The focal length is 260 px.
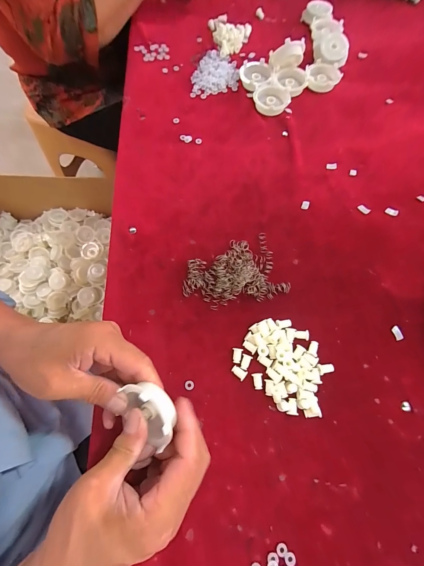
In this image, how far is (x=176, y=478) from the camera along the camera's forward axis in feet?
0.626

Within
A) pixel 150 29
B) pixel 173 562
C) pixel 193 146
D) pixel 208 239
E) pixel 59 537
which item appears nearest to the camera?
pixel 59 537

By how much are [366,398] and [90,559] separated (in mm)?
271

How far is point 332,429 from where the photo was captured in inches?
10.57

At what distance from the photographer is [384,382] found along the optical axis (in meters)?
0.287

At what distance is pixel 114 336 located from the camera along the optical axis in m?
0.223

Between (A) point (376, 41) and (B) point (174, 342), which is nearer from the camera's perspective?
(B) point (174, 342)

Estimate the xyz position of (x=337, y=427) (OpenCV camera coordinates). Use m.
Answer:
(0.128, 0.147, 0.270)

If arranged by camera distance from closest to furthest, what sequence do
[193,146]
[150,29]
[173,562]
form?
[173,562] < [193,146] < [150,29]

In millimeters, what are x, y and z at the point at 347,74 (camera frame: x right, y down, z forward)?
(239, -368, 467)

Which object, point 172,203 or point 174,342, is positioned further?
point 172,203

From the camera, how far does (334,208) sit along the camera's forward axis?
37.0 centimetres

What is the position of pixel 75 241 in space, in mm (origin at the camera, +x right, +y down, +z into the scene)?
(-444, -134, 859)

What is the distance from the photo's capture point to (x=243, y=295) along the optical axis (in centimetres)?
31.3

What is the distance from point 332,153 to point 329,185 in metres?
0.062

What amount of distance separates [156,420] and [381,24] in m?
0.805

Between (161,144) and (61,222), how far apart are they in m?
0.625

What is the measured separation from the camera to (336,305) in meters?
0.317

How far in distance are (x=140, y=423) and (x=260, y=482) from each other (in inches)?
5.37

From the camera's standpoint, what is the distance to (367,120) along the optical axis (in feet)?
1.394

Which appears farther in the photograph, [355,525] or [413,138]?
[413,138]

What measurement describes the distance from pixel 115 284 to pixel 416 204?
0.424 m

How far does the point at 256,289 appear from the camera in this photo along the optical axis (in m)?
0.314
